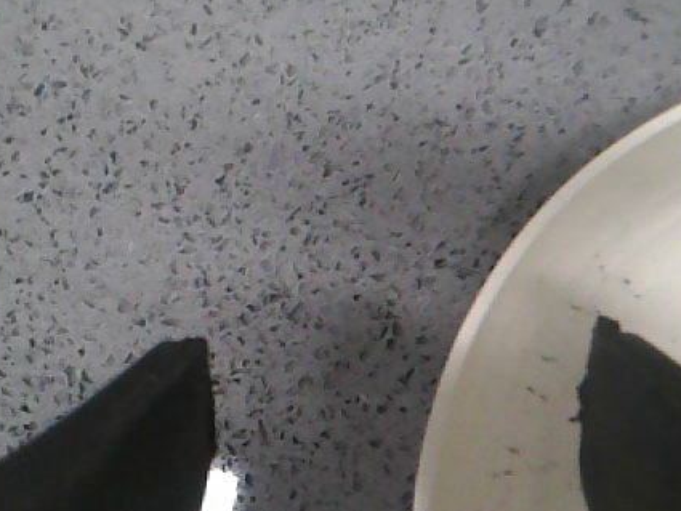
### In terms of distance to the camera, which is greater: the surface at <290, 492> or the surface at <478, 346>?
surface at <290, 492>

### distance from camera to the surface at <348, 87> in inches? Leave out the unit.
7.6

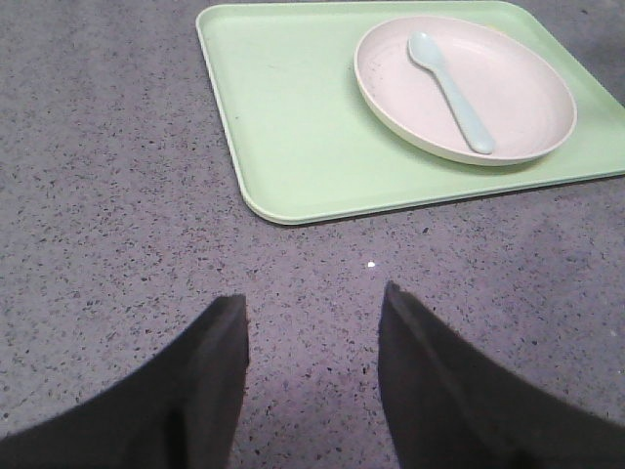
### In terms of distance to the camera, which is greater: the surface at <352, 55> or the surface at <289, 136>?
surface at <352, 55>

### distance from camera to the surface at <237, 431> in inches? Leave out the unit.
9.7

